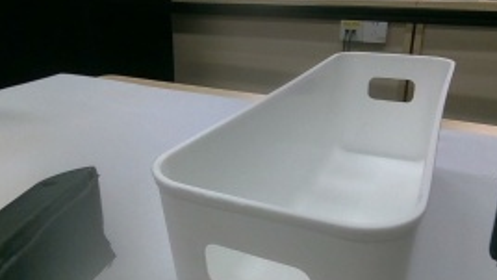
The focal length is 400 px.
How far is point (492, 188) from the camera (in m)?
0.328
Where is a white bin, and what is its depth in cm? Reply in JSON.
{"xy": [293, 188], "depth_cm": 30.3}
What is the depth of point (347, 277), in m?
0.124
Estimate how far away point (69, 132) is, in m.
0.456
